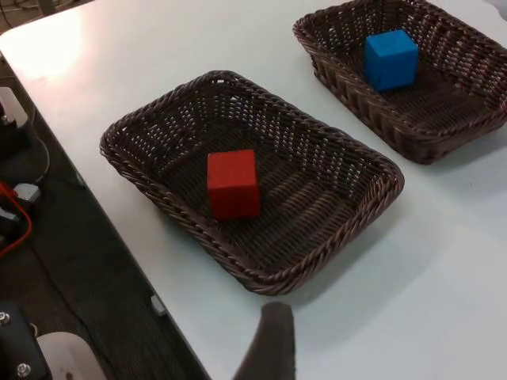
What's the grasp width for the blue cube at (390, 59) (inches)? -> Something like 2.6 in.
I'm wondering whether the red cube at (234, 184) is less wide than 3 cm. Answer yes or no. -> no
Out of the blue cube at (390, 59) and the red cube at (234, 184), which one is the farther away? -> the blue cube
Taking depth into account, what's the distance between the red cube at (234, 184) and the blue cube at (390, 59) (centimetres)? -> About 27.4 cm.
